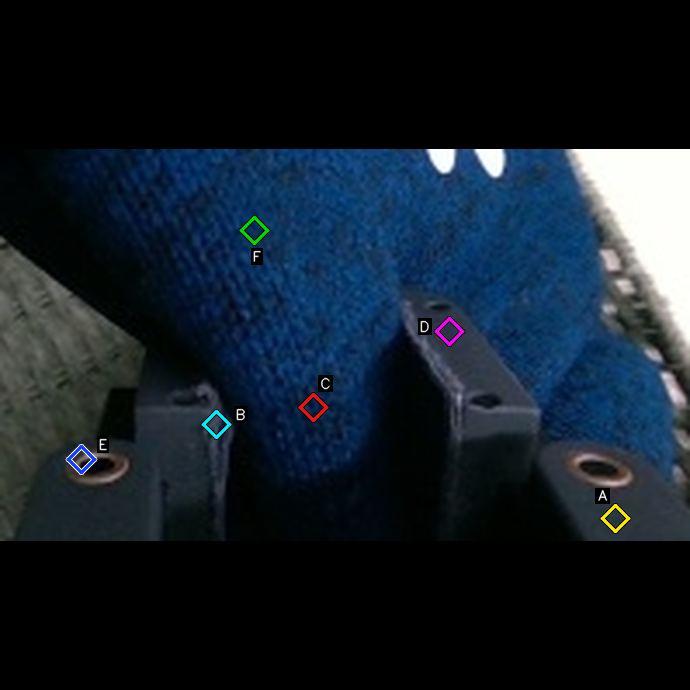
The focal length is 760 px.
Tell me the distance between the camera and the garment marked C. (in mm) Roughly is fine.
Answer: ~86 millimeters
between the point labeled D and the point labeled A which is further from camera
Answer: The point labeled D
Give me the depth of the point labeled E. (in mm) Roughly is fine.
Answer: ~71 millimeters
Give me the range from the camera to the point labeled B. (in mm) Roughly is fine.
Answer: ~82 millimeters
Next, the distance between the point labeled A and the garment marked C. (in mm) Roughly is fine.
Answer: ~32 millimeters
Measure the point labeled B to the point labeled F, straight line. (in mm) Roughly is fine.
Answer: ~23 millimeters
